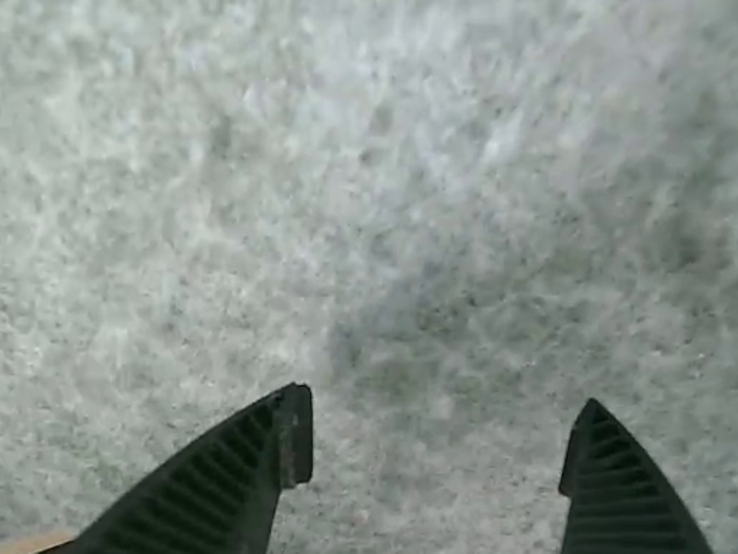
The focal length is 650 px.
I'm checking: the bare grey table cover at column 317, row 169 further than 20 cm from the camera?
A: No
B: Yes
Answer: A
Measure the bare grey table cover at column 317, row 169 to the spot at column 144, row 234, straight line.
A: 6 cm
B: 3 cm
C: 2 cm
D: 10 cm
Answer: B
Roughly how far is the spot at column 415, row 127 from the spot at column 150, row 94 in the actual scene?
A: 8 cm
B: 4 cm
Answer: B
